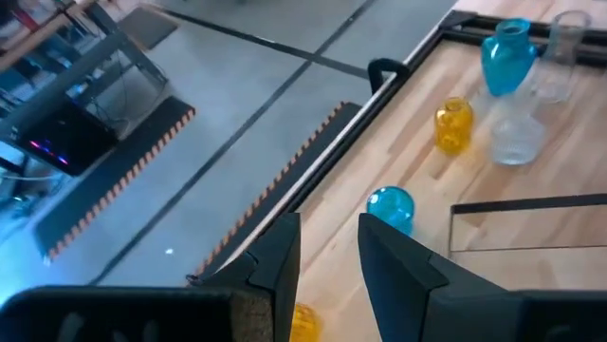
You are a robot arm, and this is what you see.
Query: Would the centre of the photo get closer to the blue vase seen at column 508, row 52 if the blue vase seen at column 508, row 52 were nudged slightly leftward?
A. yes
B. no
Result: A.
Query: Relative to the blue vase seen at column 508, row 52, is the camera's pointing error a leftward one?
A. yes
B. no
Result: A.
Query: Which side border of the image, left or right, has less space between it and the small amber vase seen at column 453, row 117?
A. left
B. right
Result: B.
